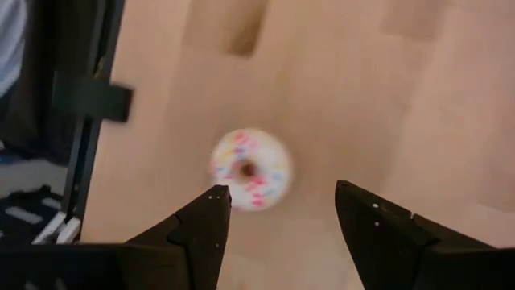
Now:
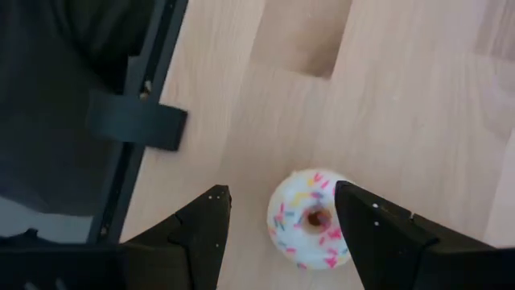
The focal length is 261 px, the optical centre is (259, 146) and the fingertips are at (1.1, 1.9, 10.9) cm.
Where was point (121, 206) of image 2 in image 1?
[87, 171]
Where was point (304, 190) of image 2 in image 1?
[231, 148]
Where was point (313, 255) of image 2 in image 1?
[244, 199]
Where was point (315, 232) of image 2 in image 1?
[244, 181]
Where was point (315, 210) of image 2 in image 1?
[243, 164]
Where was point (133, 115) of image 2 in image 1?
[90, 93]
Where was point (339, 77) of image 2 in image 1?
[261, 56]
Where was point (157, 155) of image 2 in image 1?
[111, 126]
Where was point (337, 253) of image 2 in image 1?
[262, 196]
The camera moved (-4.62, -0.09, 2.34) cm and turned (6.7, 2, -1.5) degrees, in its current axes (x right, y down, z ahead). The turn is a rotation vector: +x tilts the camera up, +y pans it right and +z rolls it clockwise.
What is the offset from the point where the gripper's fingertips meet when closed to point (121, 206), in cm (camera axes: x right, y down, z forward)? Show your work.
In image 1: (87, 171)
Lens distortion: small
With the camera's turn undone = (87, 171) rotated by (-6.7, -2, 1.5) degrees = (69, 198)
Shift in x = 69 − 121 = -52 px
Pixels from centre = 69 − 259 = -190 px
Depth = (focal length × move right − pixels from centre × move ahead) / shift = (261 × (-4.62) − (-190) × 2.34) / (-52) = (-1205.82 − (-444.6)) / (-52) = -761.22 / (-52) = 14.6 cm
Right of the camera = (x − centre x) × depth / focal length = (121 − 259) × 14.6 / 261 = -7.7 cm
Down from the camera = (y − centre y) × depth / focal length = (206 − 146) × 14.6 / 261 = 3.4 cm
Offset = (right, down, depth) − fingertips = (-7.7, 3.4, 14.6) − (1.1, 1.9, 10.9) = (-8.8, 1.5, 3.7) cm
Is that point where the fingertips would close? no
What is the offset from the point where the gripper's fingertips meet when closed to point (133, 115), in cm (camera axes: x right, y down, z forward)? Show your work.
In image 1: (90, 93)
Lens distortion: small
With the camera's turn undone = (90, 93) rotated by (-6.7, -2, 1.5) degrees = (81, 119)
Shift in x = 81 − 133 = -52 px
Pixels from centre = 81 − 259 = -178 px
Depth = (focal length × move right − pixels from centre × move ahead) / shift = (261 × (-4.62) − (-178) × 2.34) / (-52) = (-1205.82 − (-416.52)) / (-52) = -789.3 / (-52) = 15.2 cm
Right of the camera = (x − centre x) × depth / focal length = (133 − 259) × 15.2 / 261 = -7.3 cm
Down from the camera = (y − centre y) × depth / focal length = (115 − 146) × 15.2 / 261 = -1.8 cm
Offset = (right, down, depth) − fingertips = (-7.3, -1.8, 15.2) − (1.1, 1.9, 10.9) = (-8.4, -3.7, 4.3) cm
Is that point where the fingertips would close? no
